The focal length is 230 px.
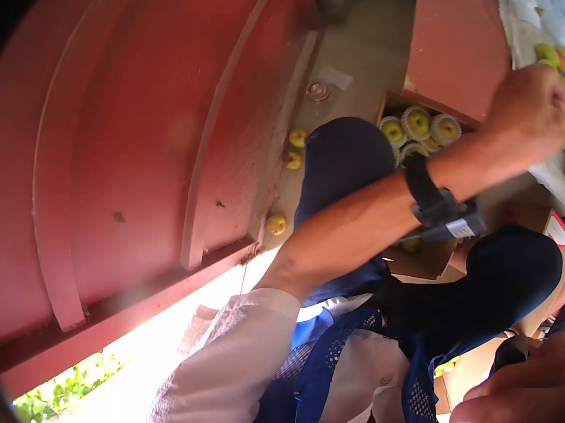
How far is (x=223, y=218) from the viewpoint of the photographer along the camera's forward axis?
575mm

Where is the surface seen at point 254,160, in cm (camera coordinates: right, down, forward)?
(-8.2, -15.1, 64.7)

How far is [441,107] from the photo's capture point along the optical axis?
0.289m

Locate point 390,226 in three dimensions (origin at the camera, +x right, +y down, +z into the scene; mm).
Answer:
(92, 13, 176)

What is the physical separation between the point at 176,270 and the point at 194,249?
0.212ft

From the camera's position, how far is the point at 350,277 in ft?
1.093

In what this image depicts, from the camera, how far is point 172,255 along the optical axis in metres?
0.422

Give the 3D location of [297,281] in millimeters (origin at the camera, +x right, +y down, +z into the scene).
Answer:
(15, 76, 237)

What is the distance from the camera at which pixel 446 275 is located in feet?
1.350

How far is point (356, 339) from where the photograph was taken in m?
0.269

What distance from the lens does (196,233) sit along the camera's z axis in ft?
1.471

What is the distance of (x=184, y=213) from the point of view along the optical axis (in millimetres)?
436

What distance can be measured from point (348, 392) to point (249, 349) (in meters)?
0.126

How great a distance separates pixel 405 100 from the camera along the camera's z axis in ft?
1.034
